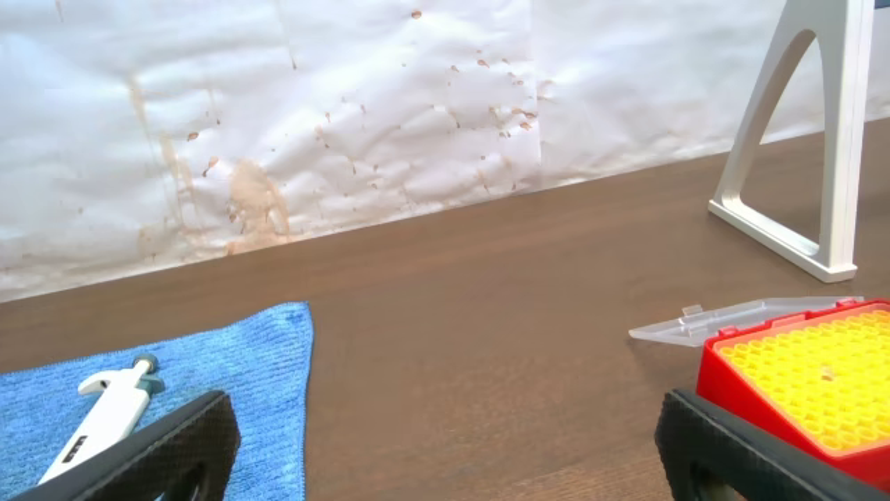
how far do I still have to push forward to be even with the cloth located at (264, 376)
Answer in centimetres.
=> About 20.7cm.
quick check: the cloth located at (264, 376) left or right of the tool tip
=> Left.
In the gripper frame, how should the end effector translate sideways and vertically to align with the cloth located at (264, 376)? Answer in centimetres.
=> Left by 15.6cm; down by 18.4cm.
